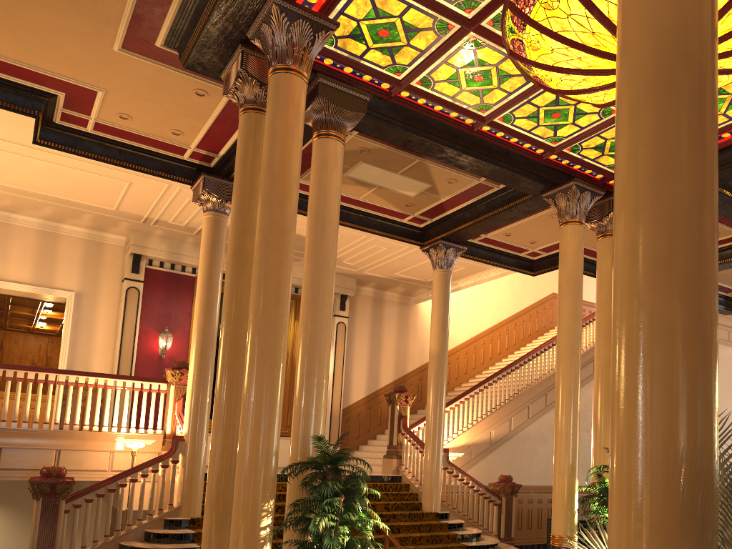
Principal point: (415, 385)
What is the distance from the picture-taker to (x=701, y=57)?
84.3 inches

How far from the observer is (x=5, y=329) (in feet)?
53.7

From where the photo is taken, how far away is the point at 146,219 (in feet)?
39.9

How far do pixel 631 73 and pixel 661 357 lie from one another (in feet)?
3.43

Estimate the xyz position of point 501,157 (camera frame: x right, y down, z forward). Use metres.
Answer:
(1.14, -3.11, 8.49)

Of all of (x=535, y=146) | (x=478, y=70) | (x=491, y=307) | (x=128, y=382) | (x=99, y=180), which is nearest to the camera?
(x=478, y=70)

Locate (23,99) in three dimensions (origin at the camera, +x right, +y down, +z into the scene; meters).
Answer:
(-4.83, -3.49, 7.60)

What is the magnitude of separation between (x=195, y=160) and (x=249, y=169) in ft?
12.1

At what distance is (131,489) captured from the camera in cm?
847

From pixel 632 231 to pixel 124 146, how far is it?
883 centimetres

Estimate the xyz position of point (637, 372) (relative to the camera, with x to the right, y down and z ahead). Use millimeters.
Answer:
(741, -44, 2072)

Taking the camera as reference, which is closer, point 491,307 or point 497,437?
point 497,437

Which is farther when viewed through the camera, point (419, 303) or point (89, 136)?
point (419, 303)

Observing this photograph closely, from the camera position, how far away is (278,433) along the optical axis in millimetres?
5396

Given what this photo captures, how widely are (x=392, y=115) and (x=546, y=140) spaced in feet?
7.16

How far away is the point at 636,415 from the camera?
206 centimetres

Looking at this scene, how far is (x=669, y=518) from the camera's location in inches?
77.3

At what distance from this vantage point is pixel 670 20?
2155mm

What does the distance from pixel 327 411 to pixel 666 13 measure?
1379 cm

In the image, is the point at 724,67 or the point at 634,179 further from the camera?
the point at 724,67

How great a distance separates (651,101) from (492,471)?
12.0 m

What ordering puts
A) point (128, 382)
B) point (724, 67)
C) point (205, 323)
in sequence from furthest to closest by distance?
point (128, 382)
point (205, 323)
point (724, 67)

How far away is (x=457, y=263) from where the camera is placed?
559 inches
